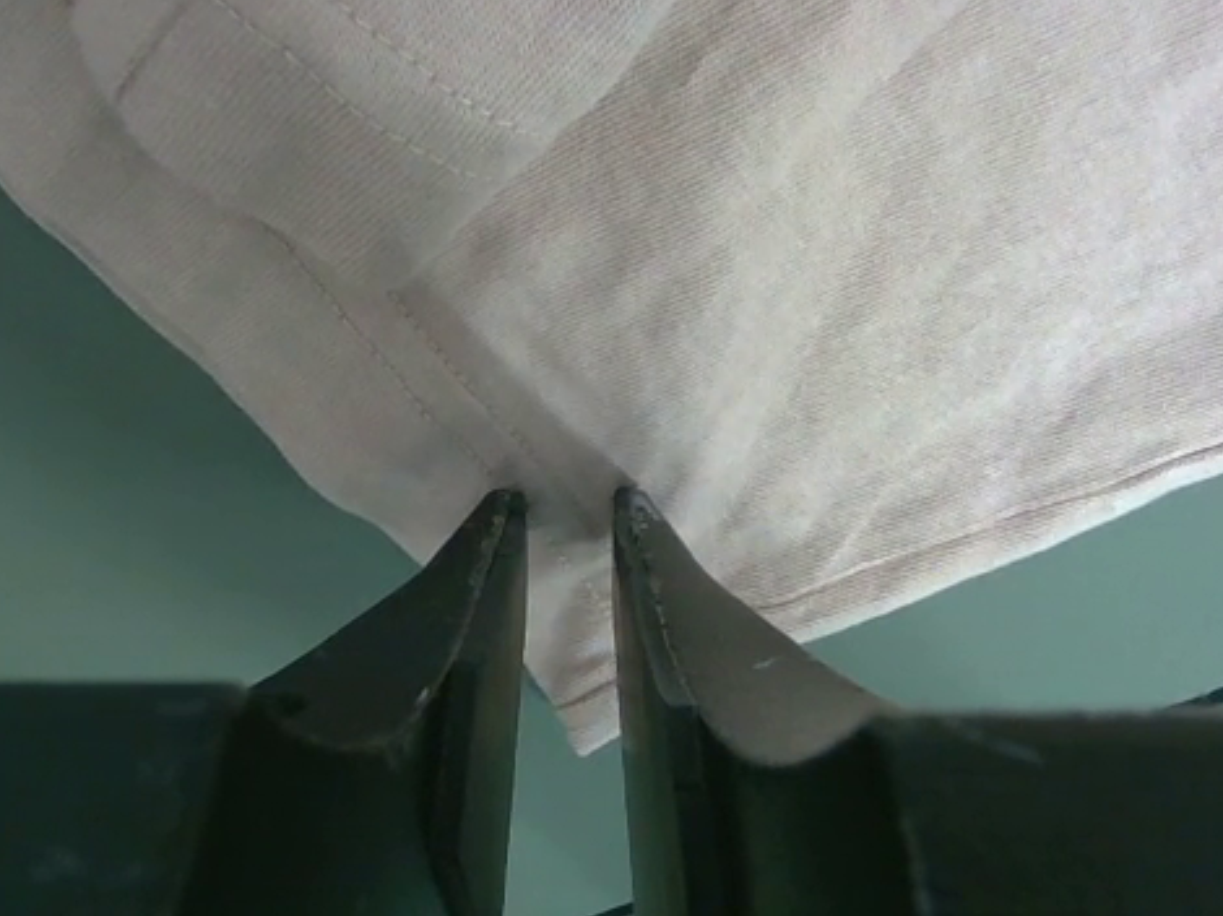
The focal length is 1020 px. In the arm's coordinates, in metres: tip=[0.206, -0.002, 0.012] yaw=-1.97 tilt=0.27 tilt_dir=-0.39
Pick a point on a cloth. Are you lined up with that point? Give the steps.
Cloth: pixel (849, 157)
Spot straight below the gripper: (566, 512)
Offset right in the image ≈ 0.034 m
Offset up in the image ≈ 0.054 m
Image right, in the arm's axes = (cos(yaw), sin(yaw)) = (cos(-1.97), sin(-1.97)) = (-0.389, -0.921)
Image up, in the arm's axes = (-sin(yaw), cos(yaw)) = (0.921, -0.389)
Move = offset right × image right + offset up × image up = 0.034 × (-0.389, -0.921) + 0.054 × (0.921, -0.389) = (0.037, -0.052) m
Target = tip + move = (0.206, -0.002) + (0.037, -0.052) = (0.243, -0.054) m
Length of the move = √(0.037² + (-0.052)²) = 0.064 m
Lined up (within 0.02 m)? 0.064 ≥ 0.02, so no
